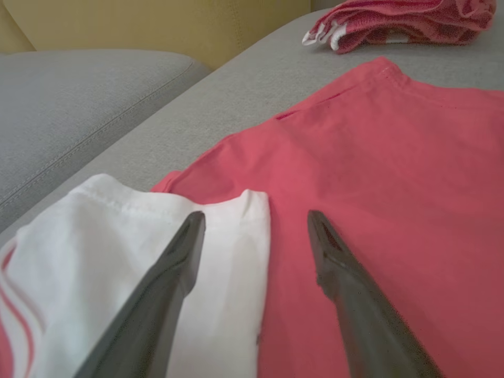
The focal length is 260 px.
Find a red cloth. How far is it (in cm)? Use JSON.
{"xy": [439, 21], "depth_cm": 19.1}
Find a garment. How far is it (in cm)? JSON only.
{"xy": [77, 258], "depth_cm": 10.3}
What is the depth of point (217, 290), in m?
0.104
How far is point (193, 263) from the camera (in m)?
0.085
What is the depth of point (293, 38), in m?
0.326
